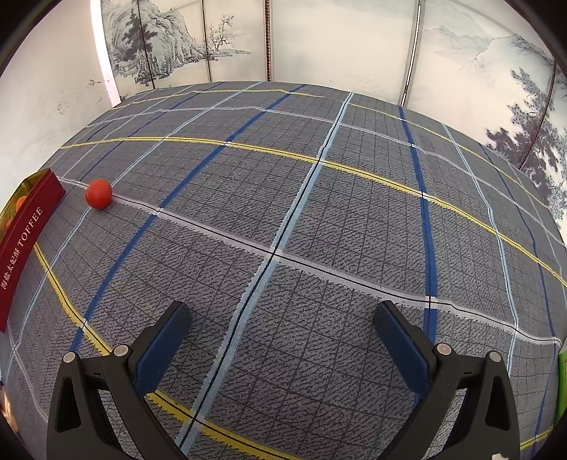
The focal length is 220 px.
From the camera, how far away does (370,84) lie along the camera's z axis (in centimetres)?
54.8

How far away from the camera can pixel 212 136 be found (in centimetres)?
23.0

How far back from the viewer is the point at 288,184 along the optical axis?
0.17 meters

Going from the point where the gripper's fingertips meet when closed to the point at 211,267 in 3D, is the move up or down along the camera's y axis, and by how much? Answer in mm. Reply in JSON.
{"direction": "up", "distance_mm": 20}

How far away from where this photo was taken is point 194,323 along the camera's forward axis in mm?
107

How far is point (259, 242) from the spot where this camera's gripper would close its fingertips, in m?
0.04

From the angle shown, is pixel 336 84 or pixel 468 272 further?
pixel 336 84

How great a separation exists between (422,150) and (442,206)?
11.0 cm

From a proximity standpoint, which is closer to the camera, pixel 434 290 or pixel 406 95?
pixel 434 290

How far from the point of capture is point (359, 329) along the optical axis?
10.5 centimetres

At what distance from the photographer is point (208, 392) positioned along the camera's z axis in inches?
3.34

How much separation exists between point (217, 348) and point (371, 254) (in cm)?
10.8

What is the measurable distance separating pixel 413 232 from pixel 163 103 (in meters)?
0.51

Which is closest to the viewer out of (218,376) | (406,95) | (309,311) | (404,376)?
(404,376)

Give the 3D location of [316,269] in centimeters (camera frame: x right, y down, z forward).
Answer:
(2.0, 1.7, 12.7)

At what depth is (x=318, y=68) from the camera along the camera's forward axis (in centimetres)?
57.0

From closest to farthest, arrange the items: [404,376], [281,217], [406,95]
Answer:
[404,376] < [281,217] < [406,95]

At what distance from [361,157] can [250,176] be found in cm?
11.4

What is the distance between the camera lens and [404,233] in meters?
0.14

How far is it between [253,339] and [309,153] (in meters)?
0.17

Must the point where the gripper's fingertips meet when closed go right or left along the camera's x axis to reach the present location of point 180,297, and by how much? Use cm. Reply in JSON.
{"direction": "left", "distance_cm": 6.1}

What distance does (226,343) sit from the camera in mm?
101

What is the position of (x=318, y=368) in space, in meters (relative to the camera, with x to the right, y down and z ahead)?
(0.018, 0.064, 0.094)

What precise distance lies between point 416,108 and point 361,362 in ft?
2.57

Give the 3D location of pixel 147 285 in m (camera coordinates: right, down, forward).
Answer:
(-0.087, 0.029, 0.119)

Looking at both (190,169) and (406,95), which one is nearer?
(190,169)

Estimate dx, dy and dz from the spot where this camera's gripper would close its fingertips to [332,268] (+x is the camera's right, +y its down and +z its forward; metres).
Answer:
(0.029, -0.020, -0.002)
